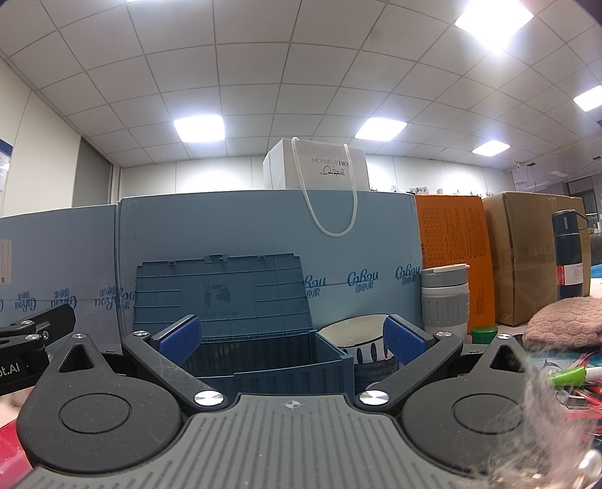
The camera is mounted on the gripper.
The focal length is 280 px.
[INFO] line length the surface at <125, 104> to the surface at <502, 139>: 5.22m
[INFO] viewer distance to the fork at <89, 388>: not in the image
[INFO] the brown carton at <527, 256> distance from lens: 0.43m
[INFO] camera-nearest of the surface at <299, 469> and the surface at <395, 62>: the surface at <299, 469>
